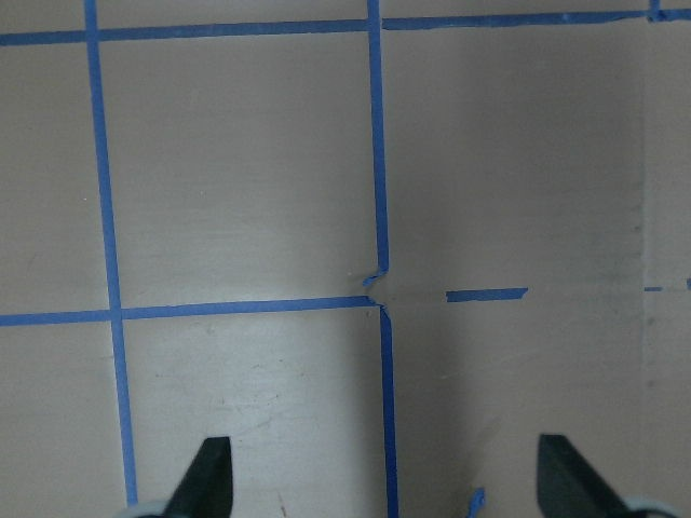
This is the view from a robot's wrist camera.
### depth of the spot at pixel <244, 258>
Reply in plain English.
45.0 cm, roughly.

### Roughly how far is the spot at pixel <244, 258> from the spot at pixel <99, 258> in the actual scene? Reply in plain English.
Around 12.9 cm.

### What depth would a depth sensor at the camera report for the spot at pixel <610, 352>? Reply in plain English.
46.5 cm, roughly.

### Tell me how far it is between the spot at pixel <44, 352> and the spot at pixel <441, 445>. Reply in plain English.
That's roughly 37.4 cm.

